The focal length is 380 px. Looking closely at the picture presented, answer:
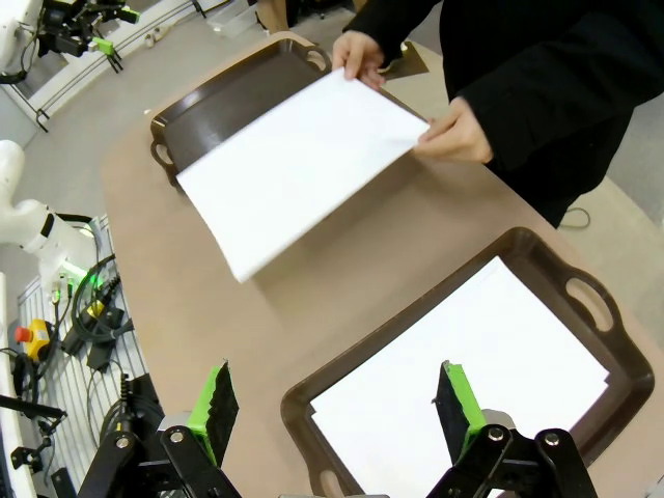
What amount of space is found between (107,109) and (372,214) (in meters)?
3.462

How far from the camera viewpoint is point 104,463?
2.95 inches

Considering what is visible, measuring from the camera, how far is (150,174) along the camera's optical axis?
70.8cm

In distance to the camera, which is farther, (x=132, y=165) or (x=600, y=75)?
(x=132, y=165)

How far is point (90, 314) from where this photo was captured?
2.391 ft

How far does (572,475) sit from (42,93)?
4.911 meters

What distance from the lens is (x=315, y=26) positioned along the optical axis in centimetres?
248.4

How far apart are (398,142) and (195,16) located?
165.68 inches

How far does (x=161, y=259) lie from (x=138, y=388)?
27.6 centimetres

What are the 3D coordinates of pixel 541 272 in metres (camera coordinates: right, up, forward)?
(0.267, -0.015, 0.434)

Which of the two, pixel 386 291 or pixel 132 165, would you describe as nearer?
pixel 386 291

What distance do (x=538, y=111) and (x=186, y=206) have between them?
0.576 m

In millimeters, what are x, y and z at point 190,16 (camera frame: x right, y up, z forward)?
(-1632, 2780, 3405)

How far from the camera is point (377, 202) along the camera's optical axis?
1.787ft

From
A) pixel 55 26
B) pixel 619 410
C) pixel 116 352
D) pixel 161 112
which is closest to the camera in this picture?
pixel 619 410

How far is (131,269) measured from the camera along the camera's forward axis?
605 millimetres

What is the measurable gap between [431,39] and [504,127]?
7.460 feet

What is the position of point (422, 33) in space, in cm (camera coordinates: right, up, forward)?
(61.2, 156.4, 221.0)

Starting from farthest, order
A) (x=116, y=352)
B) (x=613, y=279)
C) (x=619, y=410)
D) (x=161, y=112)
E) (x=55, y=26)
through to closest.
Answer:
1. (x=613, y=279)
2. (x=161, y=112)
3. (x=116, y=352)
4. (x=55, y=26)
5. (x=619, y=410)

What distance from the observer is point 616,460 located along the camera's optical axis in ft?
0.972

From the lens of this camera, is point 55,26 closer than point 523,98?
No

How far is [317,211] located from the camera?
0.434m

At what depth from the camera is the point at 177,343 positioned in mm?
516
